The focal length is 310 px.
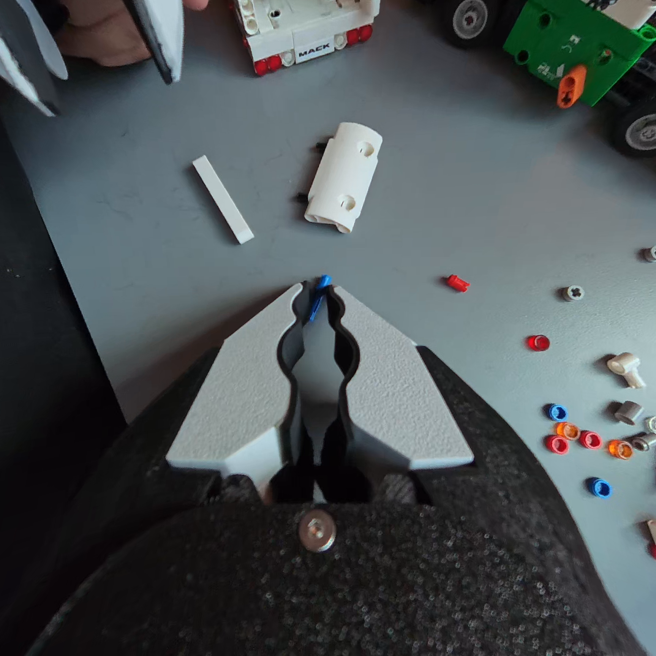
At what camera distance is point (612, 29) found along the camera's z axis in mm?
130

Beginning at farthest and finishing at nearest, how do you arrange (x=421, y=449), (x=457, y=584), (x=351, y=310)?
1. (x=351, y=310)
2. (x=421, y=449)
3. (x=457, y=584)

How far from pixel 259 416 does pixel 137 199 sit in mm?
156

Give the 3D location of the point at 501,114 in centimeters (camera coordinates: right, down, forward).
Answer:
(9.7, -11.9, 16.9)

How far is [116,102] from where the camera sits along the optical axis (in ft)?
0.570

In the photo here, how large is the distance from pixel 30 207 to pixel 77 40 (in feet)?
0.281

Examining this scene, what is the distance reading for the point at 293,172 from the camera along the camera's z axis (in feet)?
0.543

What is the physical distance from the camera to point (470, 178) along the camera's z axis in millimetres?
163

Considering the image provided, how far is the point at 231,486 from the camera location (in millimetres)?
59

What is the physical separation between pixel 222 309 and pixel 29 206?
121 millimetres

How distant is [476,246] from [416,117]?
8.2 cm

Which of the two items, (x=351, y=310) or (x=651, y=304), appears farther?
(x=651, y=304)

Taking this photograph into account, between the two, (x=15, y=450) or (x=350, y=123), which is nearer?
(x=15, y=450)

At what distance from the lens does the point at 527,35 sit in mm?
151

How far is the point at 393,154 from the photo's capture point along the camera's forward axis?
0.167m

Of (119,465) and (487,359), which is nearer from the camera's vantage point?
(119,465)

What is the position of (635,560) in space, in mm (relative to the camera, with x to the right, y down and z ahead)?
(128, 97, 133)

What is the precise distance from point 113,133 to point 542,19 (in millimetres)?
231

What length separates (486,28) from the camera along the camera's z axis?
0.531 ft

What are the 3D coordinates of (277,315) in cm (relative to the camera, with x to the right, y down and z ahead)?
(-1.8, -0.4, 10.9)

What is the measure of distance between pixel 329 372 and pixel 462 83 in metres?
0.181

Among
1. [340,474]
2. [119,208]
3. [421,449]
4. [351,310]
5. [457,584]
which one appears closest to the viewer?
[457,584]

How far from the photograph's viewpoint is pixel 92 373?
15.3 centimetres
